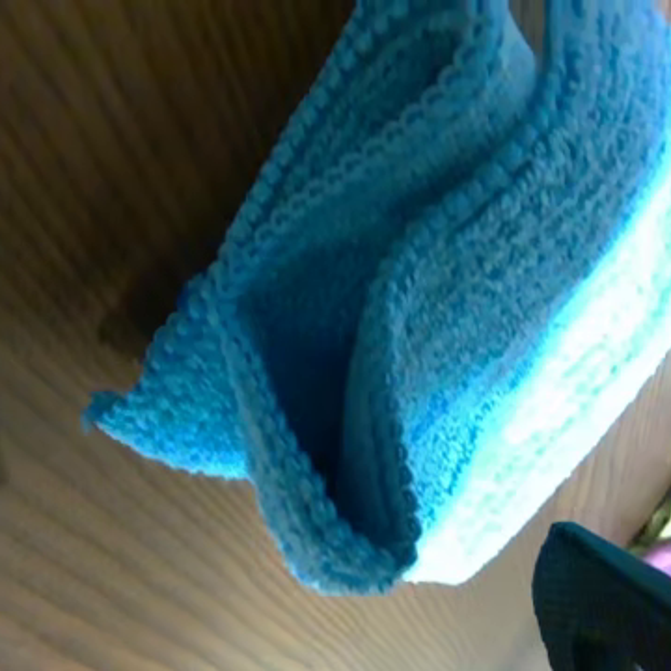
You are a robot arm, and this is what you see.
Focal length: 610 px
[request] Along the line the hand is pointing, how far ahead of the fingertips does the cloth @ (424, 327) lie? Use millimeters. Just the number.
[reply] 14
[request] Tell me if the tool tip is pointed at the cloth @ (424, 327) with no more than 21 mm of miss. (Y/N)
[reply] N
